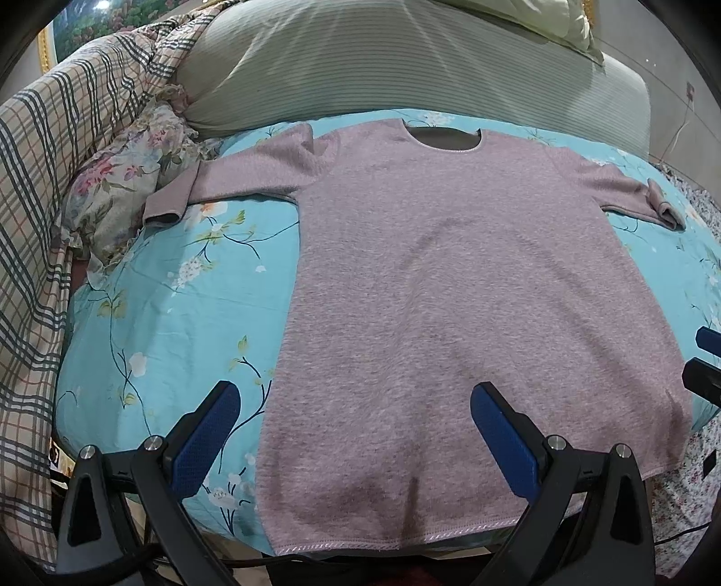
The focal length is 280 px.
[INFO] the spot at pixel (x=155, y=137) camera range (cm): 42.8
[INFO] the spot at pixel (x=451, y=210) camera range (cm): 30.1
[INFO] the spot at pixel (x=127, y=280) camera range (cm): 35.6
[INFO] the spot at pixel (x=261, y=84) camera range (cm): 49.0
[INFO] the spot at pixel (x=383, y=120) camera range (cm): 46.9
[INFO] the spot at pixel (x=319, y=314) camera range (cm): 25.0
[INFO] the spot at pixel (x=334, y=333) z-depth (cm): 23.6
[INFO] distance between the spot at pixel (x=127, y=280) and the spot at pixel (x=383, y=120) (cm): 56.4
